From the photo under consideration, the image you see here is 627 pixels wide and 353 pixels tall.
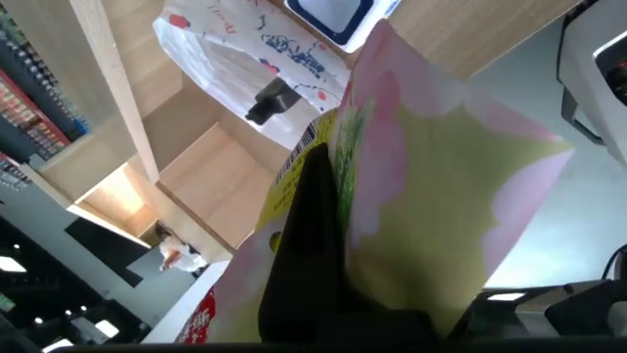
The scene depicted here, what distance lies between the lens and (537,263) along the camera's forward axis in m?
1.676

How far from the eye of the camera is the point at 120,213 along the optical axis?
146.6 centimetres

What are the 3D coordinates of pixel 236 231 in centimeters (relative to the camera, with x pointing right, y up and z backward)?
(-21.3, -15.8, -89.9)

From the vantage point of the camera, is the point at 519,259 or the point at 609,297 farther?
the point at 519,259

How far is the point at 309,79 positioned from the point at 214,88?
0.190 metres

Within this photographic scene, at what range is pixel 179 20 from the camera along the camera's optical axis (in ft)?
1.397

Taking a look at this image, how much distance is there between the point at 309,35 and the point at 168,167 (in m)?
0.574

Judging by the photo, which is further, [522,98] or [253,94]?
[522,98]

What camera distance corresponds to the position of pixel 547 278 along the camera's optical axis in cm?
169.8

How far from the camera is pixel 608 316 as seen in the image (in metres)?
0.420

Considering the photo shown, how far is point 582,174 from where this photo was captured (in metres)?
1.232

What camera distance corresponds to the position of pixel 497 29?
314 mm

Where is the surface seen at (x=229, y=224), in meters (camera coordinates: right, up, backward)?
(-0.232, -0.136, -0.898)

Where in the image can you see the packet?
[442,186]

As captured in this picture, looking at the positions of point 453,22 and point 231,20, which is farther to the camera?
point 231,20

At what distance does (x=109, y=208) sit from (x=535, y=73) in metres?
1.638

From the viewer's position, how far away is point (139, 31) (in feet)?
1.975

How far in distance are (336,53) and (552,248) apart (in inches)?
64.98
